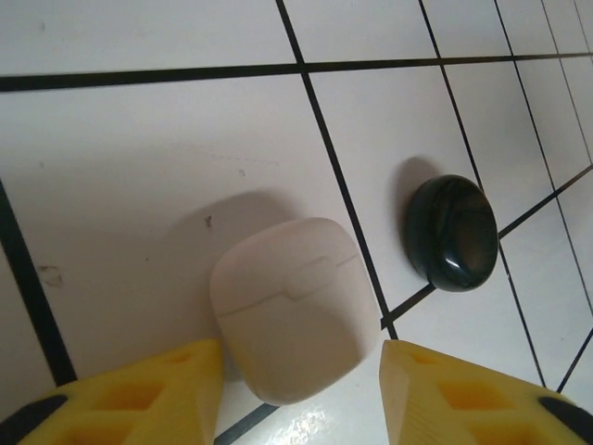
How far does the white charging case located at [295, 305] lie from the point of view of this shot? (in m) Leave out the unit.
0.090

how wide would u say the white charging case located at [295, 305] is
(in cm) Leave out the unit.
4.1

